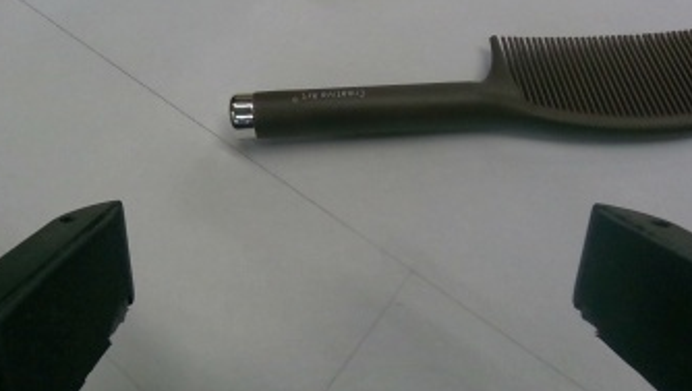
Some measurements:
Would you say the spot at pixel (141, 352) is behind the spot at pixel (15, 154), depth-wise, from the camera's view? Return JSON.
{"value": false}
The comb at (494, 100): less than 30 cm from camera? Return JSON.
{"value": true}
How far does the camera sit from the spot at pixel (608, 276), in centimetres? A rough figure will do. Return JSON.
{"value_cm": 9}
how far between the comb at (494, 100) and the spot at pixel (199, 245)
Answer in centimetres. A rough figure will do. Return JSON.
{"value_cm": 13}
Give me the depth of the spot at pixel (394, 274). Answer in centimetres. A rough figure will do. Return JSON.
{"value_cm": 17}
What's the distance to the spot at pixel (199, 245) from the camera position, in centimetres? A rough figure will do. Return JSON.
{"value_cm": 17}
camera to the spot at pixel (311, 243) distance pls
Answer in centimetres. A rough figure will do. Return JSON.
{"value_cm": 17}
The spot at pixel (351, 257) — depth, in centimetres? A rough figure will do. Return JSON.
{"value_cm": 17}
